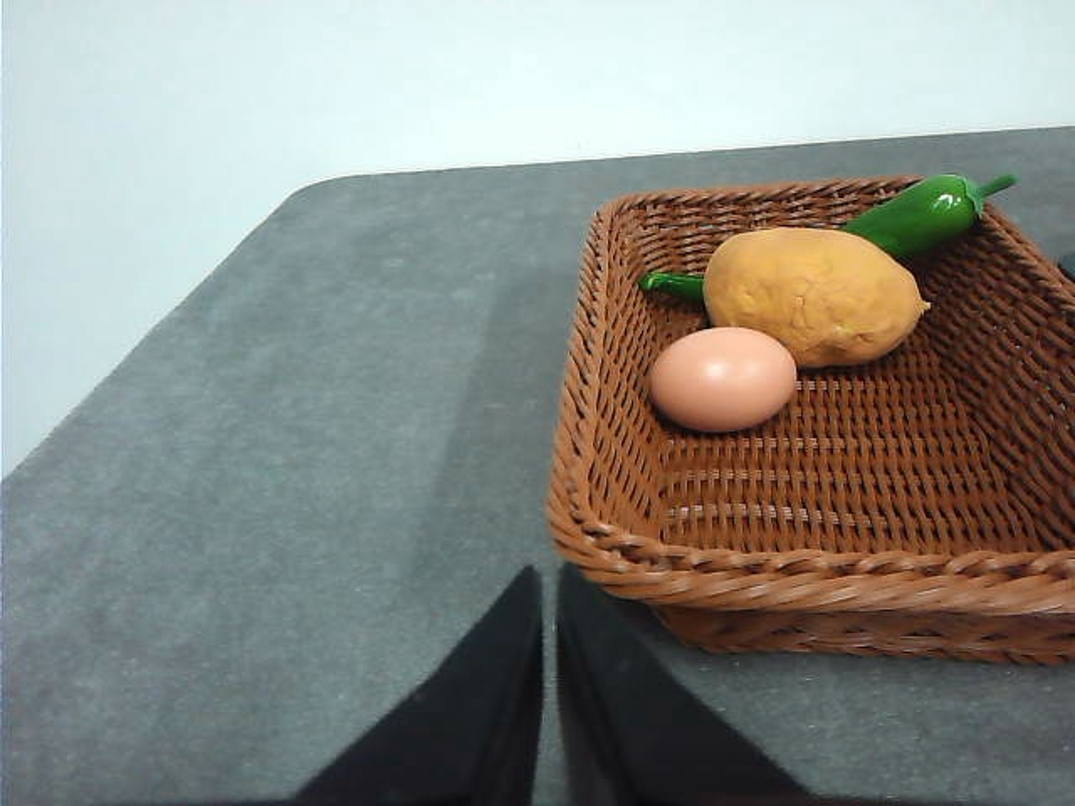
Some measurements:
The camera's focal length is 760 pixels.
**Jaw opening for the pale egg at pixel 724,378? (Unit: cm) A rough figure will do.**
6

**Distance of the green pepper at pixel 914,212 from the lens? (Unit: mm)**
362

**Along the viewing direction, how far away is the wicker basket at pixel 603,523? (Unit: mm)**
210

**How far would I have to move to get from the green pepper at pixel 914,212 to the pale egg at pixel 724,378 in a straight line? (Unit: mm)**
144

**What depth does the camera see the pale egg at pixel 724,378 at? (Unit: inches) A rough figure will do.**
12

